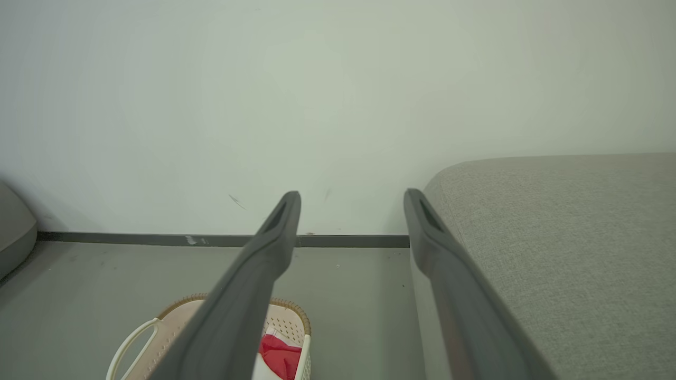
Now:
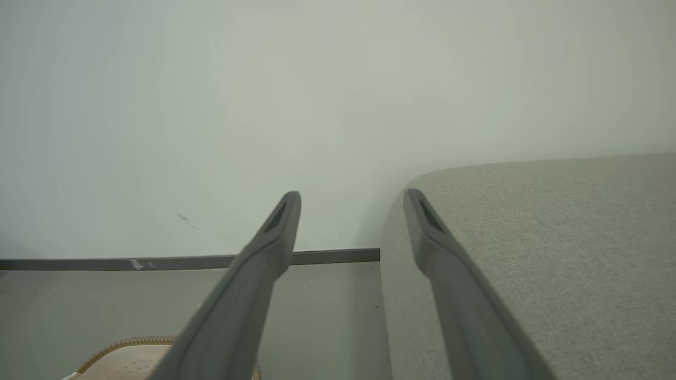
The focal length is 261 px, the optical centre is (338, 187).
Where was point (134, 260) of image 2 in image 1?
[189, 237]
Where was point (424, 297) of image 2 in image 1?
hidden
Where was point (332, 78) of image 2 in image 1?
[375, 80]
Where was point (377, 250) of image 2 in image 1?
[406, 237]
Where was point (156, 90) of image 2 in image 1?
[224, 88]
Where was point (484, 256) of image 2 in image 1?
[504, 226]
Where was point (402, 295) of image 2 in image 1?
hidden
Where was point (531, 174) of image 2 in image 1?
[551, 165]
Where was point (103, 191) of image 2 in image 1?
[170, 174]
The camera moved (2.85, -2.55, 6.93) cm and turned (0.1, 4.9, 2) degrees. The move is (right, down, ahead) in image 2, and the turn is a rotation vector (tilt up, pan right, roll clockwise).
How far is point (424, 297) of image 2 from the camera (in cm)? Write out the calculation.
Match in image 1: hidden, so can't triangulate
Depth by eye ≈ 25.0 cm
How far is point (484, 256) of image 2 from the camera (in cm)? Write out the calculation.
Match in image 1: (504, 226)
Lens distortion: small
With the camera's turn undone = (504, 226) rotated by (-0.1, -4.9, -2) degrees = (475, 219)
Shift in y = 219 - 256 = -37 px
Pixels from centre = 219 - 187 = 32 px
Depth = (focal length · move down - pixels from centre · move ahead) / shift = (261 · (-2.55) - 32 · 6.93) / (-37) = (-665.55 - 221.76) / (-37) = -887.31 / (-37) = 24.0 cm
